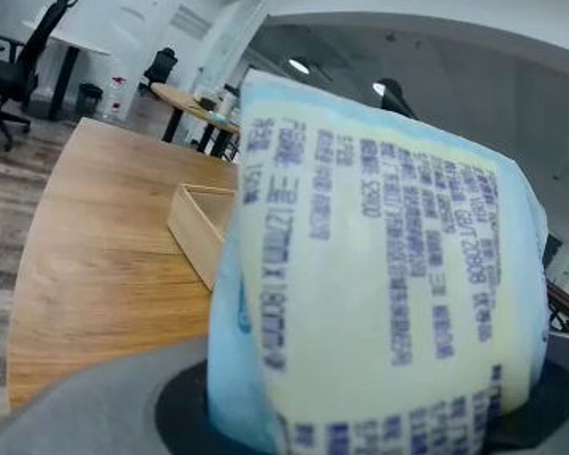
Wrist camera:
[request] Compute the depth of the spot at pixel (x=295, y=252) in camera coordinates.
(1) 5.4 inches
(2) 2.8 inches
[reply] 2
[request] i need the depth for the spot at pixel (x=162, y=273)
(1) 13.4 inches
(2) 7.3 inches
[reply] 1
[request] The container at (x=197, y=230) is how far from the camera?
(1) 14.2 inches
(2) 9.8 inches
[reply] 1
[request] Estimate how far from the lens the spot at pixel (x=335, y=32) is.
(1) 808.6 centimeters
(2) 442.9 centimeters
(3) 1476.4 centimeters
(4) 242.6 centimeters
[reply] 2
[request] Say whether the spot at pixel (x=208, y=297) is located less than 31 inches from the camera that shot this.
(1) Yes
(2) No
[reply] 1
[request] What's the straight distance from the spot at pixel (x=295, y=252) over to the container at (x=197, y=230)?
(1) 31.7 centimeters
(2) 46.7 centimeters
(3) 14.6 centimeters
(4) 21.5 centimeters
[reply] 1
